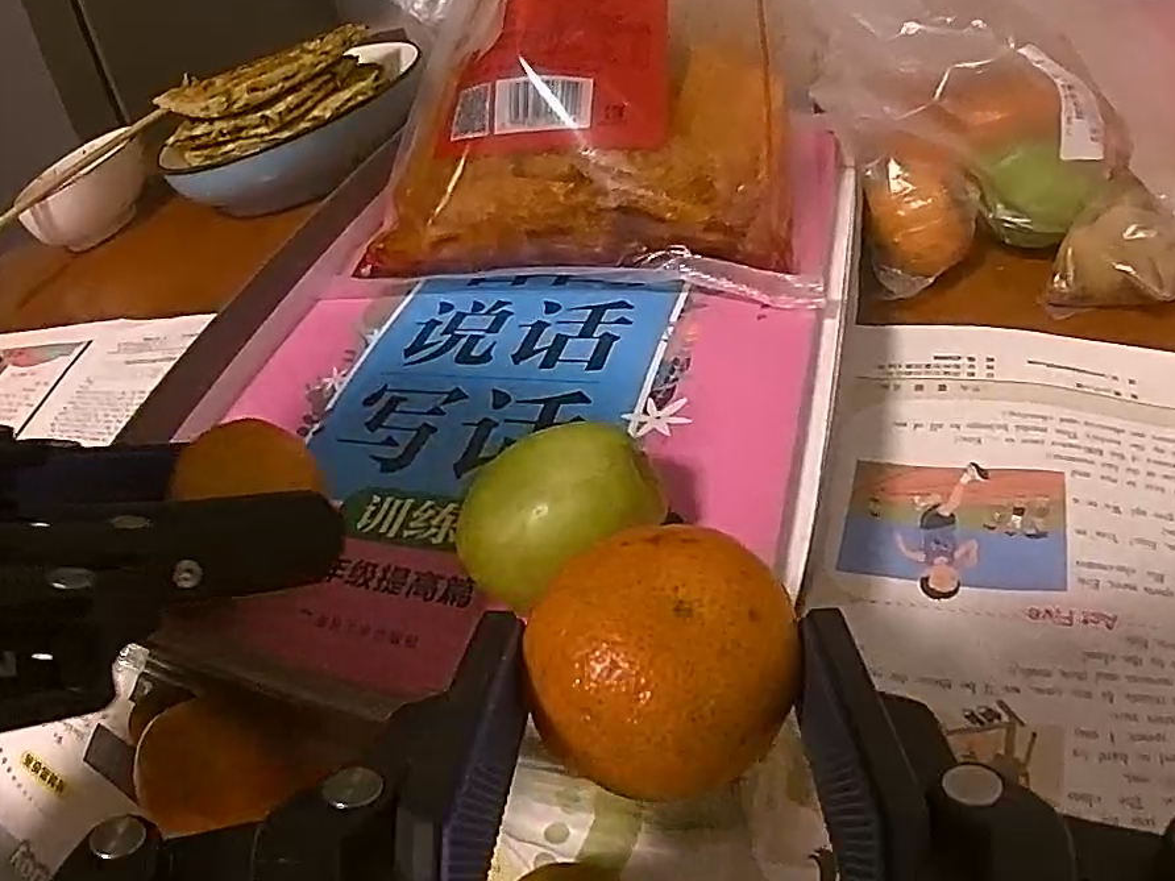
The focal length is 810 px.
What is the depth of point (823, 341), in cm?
25.5
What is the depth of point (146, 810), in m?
0.144
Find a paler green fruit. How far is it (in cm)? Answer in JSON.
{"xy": [568, 485], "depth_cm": 17.5}
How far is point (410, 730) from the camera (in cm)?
8.9
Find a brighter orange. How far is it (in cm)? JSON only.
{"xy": [663, 644], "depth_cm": 10.3}
